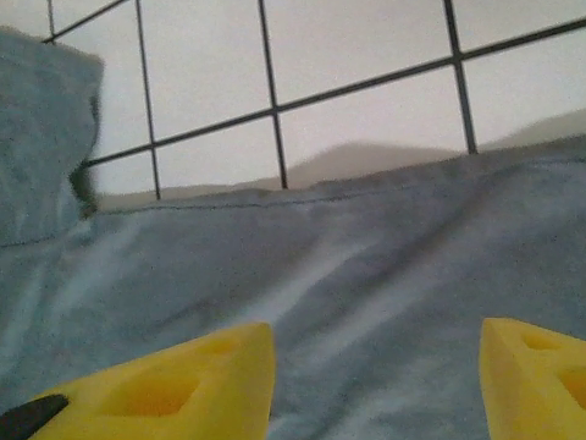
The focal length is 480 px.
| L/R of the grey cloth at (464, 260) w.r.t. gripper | Right |
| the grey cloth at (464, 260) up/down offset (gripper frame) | Down 2.0 inches |
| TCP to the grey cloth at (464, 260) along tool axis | 3.7 inches |
